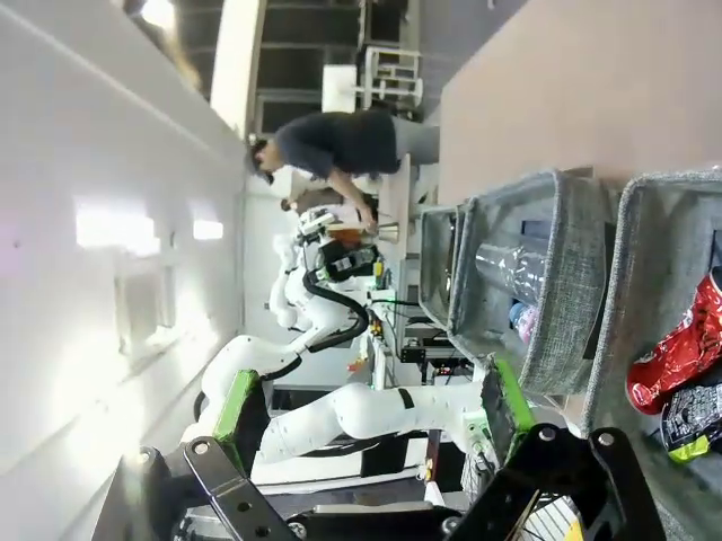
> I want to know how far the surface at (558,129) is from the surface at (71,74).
about 8.1 ft
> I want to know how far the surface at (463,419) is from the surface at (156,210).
about 9.5 ft
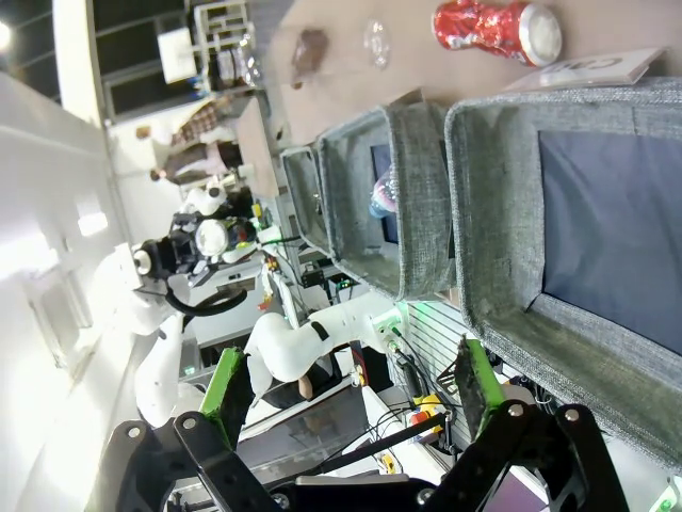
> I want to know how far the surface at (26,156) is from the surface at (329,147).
about 10.3 ft
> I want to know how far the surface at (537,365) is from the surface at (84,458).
about 9.0 ft
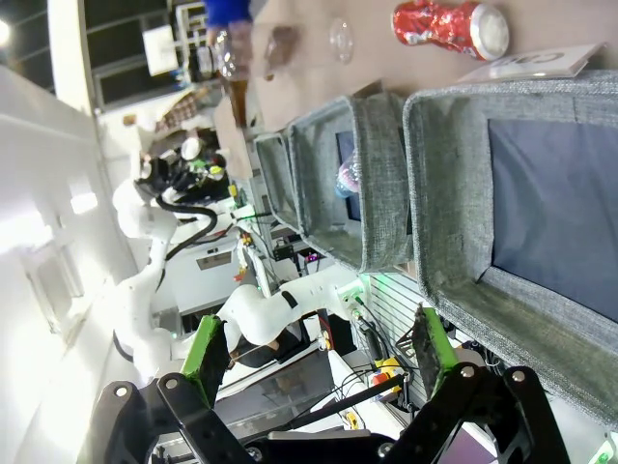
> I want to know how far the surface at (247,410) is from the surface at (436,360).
about 15.6 ft
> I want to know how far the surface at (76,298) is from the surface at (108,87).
about 11.6 ft
